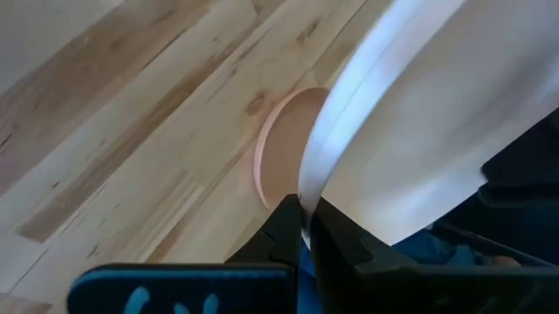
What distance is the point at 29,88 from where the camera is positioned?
185 mm

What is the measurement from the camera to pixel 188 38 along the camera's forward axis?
0.252 meters

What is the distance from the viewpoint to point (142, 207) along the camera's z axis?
26.6 centimetres

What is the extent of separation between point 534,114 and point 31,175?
0.309 m

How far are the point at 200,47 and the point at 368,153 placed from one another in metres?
0.209

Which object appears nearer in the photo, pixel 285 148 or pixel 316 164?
pixel 316 164

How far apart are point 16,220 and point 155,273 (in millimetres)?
242

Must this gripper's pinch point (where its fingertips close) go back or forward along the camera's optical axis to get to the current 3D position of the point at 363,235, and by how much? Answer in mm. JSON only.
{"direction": "back", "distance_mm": 38}

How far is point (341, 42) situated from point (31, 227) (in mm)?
415

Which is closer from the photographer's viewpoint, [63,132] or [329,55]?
[63,132]

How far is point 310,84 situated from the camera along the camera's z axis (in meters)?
0.393

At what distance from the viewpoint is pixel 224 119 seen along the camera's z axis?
306 mm

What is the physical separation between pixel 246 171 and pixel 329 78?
0.191 m

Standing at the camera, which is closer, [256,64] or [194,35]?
[194,35]

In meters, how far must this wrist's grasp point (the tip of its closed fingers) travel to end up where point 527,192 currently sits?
0.127

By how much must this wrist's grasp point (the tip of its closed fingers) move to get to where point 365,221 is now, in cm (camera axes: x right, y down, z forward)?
(3.4, 1.4, 3.8)

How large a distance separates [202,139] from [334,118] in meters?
0.237

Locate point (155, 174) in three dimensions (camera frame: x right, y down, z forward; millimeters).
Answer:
(-119, 14, 266)

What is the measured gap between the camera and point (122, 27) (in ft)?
0.701

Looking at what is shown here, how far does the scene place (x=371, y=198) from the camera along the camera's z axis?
143mm

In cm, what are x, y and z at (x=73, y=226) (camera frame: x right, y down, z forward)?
(-16.8, 5.4, 22.7)

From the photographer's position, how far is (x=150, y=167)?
0.855ft

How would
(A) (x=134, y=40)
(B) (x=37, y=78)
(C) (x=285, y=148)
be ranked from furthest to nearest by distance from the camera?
(C) (x=285, y=148)
(A) (x=134, y=40)
(B) (x=37, y=78)

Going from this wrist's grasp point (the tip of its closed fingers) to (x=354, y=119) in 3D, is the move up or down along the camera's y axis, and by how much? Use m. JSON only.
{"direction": "up", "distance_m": 0.030}

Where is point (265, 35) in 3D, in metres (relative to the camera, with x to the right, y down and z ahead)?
(-0.017, -0.138, 0.314)

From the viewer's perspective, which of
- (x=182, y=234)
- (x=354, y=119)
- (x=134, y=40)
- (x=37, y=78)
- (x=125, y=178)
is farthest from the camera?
(x=182, y=234)

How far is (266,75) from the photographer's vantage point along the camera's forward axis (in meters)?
0.331
